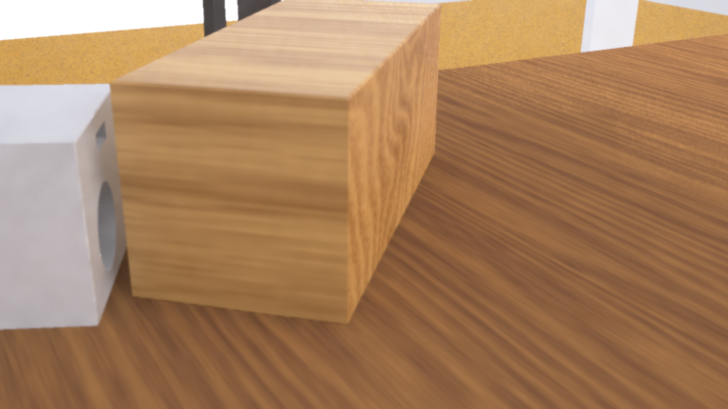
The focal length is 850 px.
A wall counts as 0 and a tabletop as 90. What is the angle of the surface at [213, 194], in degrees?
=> 0°
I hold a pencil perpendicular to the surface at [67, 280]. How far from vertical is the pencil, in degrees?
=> 90°
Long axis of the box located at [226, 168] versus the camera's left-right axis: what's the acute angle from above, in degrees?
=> 77°
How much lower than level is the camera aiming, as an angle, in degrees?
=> 22°
